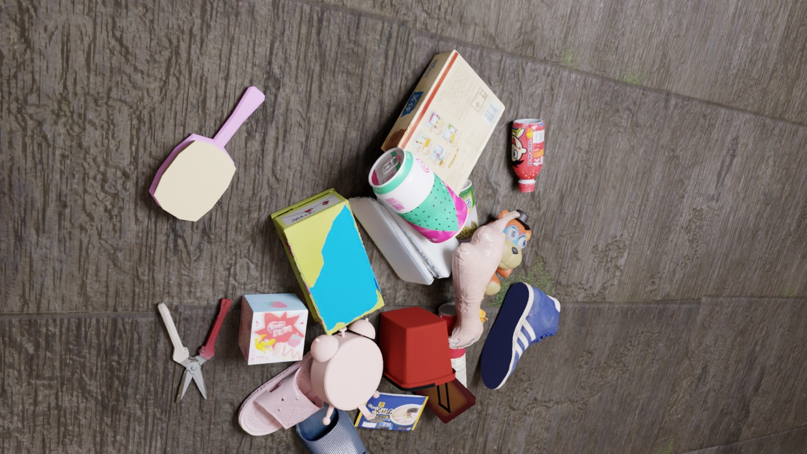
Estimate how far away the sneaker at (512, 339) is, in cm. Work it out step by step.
Edges: (536, 287), (491, 389)
Actual size across the line of sight ≈ 23.9 cm
Apparent size = √((536 - 491)² + (389 - 287)²) = 111 px
Focal length ≈ 580 px
Depth = focal length · actual size / apparent size = 580 · 23.9 / 111 = 124.9 cm
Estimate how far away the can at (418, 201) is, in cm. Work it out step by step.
Edges: (376, 160), (461, 230)
Actual size across the line of sight ≈ 17.5 cm
Apparent size = √((461 - 376)² + (230 - 160)²) = 110 px
Depth = focal length · actual size / apparent size = 580 · 17.5 / 110 = 92.3 cm
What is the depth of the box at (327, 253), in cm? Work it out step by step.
Edges: (305, 199), (356, 319)
Actual size across the line of sight ≈ 22.3 cm
Apparent size = √((356 - 305)² + (319 - 199)²) = 130 px
Depth = focal length · actual size / apparent size = 580 · 22.3 / 130 = 99.5 cm
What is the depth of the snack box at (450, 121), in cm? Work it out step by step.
Edges: (452, 50), (458, 193)
Actual size across the line of sight ≈ 24.5 cm
Apparent size = √((458 - 452)² + (193 - 50)²) = 143 px
Depth = focal length · actual size / apparent size = 580 · 24.5 / 143 = 99.4 cm
